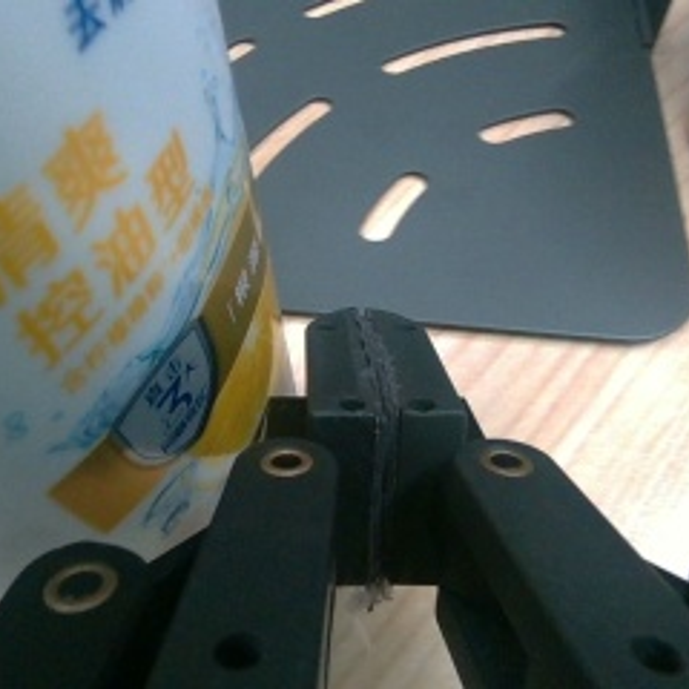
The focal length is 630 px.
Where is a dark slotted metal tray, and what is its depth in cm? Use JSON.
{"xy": [535, 248], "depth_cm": 14.4}
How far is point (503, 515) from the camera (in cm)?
6.4
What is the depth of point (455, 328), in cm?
13.6
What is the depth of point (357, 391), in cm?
8.3
